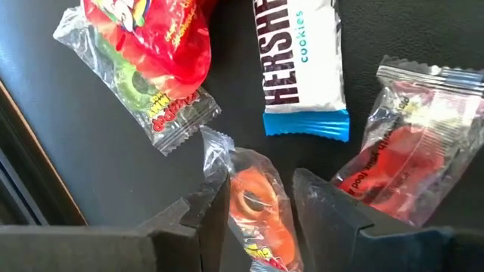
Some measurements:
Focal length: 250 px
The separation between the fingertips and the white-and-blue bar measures 0.052 m.
